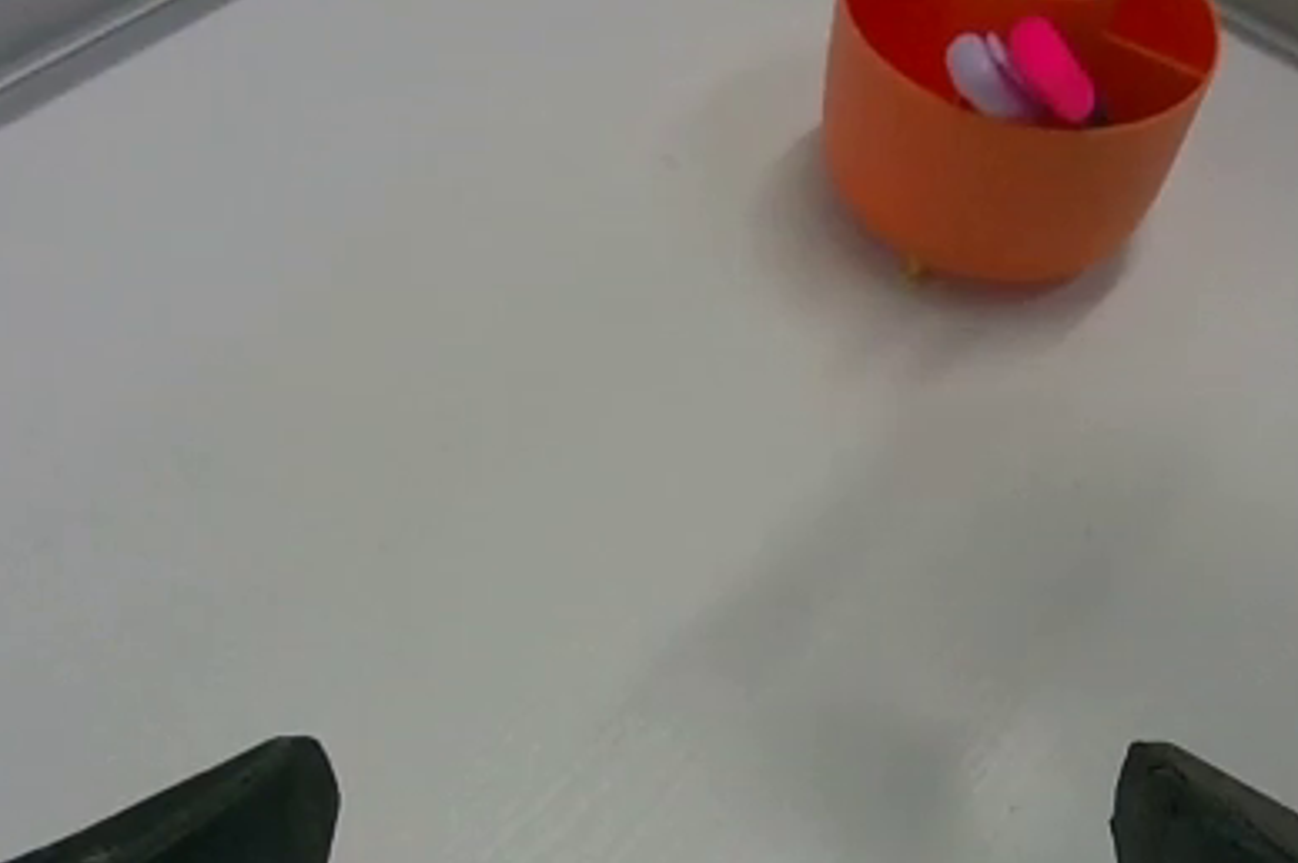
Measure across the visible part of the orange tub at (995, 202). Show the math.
Physical size ≈ 13.6 cm
Edge pixels: (830, 57), (1193, 118)
Size in pixels = √((1193 - 830)² + (118 - 57)²) = 368 px
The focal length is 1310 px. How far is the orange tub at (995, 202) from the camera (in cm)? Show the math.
Depth = focal length · physical size / size in pixels = 1310 · 13.6 / 368 = 48.4 cm
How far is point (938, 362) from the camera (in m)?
0.522
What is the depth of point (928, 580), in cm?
46.8
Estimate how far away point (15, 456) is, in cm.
45.7
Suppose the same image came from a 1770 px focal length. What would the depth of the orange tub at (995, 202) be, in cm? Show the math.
Depth = focal length · physical size / size in pixels = 1770 · 13.6 / 368 = 65.4 cm
